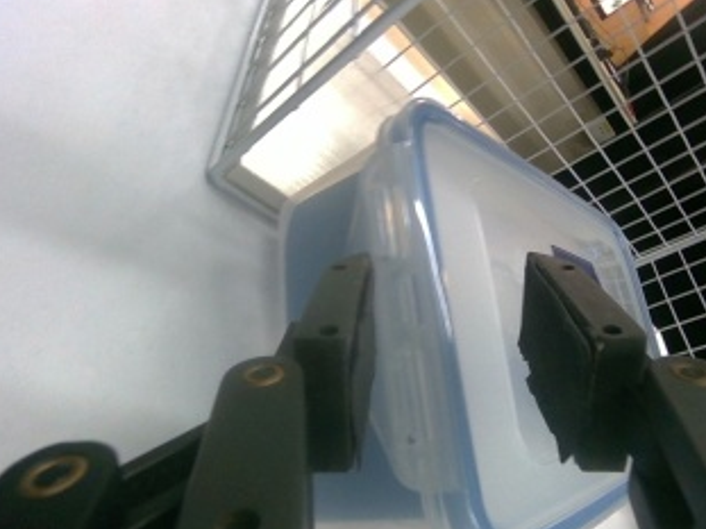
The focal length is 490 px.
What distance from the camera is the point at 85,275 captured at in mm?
133

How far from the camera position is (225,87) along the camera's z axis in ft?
0.65

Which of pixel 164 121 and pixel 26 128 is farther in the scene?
pixel 164 121

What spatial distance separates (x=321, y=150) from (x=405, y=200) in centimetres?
12.5

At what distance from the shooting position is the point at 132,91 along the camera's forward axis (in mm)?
167

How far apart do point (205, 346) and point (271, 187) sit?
0.06 meters

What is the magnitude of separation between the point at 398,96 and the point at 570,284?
9.63 inches

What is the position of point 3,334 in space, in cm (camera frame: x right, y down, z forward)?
(-7.6, 1.5, 11.5)

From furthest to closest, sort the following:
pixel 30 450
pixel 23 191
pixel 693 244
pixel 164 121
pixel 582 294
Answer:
pixel 693 244 → pixel 164 121 → pixel 23 191 → pixel 30 450 → pixel 582 294

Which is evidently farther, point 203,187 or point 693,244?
point 693,244

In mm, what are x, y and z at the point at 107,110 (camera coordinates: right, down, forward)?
(-74, -47, 158)

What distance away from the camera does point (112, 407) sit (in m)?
0.12

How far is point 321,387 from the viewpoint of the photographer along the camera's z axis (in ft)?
0.24

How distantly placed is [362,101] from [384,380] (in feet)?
0.67

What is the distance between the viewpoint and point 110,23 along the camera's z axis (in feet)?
0.56

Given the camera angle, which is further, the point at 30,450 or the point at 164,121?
the point at 164,121

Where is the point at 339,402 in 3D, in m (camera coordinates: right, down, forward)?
(-0.002, 0.020, 0.073)

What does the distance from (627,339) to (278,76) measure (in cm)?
19.0

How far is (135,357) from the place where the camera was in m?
0.13

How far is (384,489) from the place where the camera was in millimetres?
96

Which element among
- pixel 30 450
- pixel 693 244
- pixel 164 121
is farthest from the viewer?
pixel 693 244

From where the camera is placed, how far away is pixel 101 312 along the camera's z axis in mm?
132

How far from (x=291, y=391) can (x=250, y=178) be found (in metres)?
0.12
